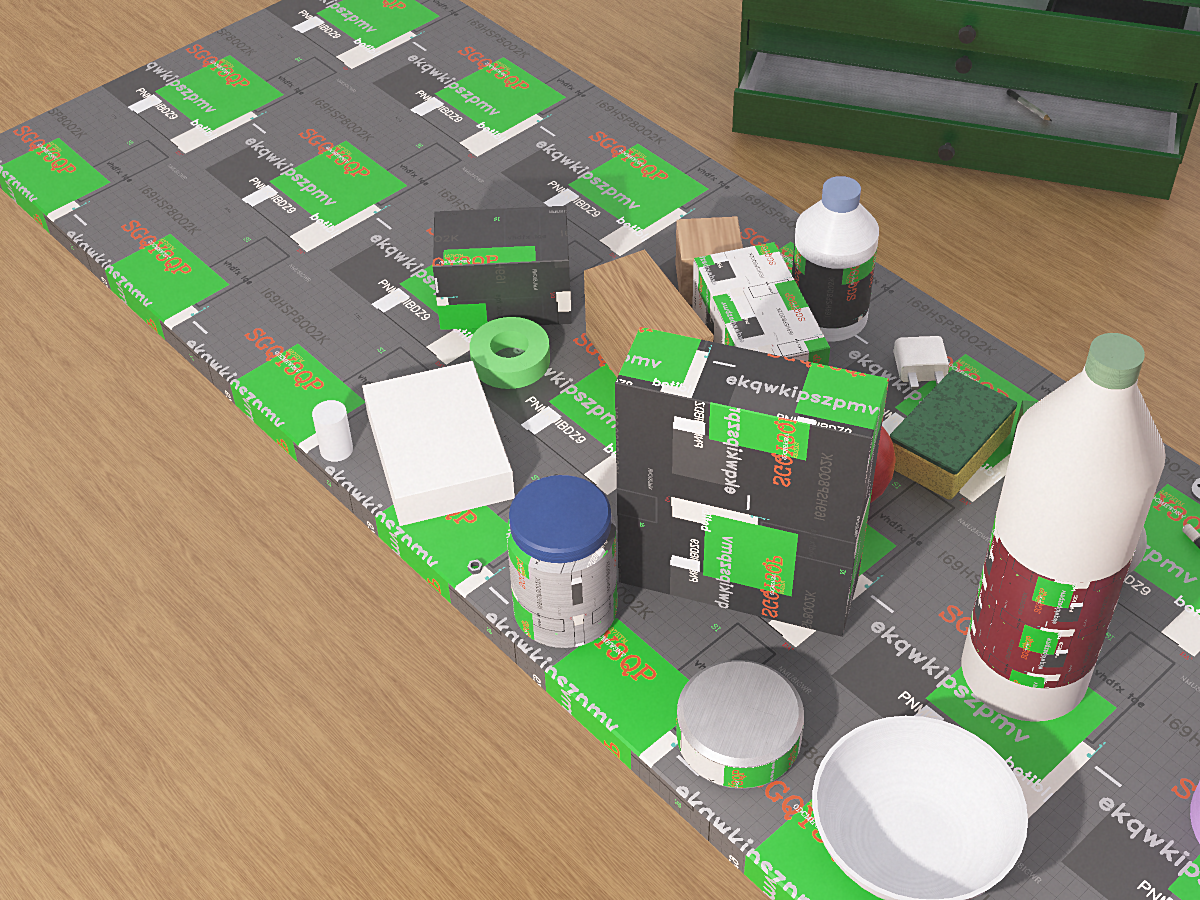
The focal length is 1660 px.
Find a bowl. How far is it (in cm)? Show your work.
Pixel: (919, 810)
Edge pixels: (813, 808), (1026, 808)
Size in pixels = 1026 - 813 = 213 px
Actual size ≈ 13.3 cm
Distance from the camera = focal length × actual size / size in pixels = 1660 × 13.3 / 213 = 103.7 cm
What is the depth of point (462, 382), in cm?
132.7
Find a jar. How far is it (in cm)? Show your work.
Pixel: (562, 561)
Edge pixels: (559, 475), (564, 647)
Size in pixels = √((564 - 559)² + (647 - 475)²) = 172 px
Actual size ≈ 12.5 cm
Distance from the camera = focal length × actual size / size in pixels = 1660 × 12.5 / 172 = 120.6 cm
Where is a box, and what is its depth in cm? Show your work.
Pixel: (438, 443)
Edge pixels: (380, 456), (496, 427)
Size in pixels = √((496 - 380)² + (456 - 427)²) = 120 px
Actual size ≈ 9.2 cm
Distance from the camera = focal length × actual size / size in pixels = 1660 × 9.2 / 120 = 127.3 cm
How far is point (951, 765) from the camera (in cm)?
109.5
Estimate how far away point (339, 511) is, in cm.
233.0
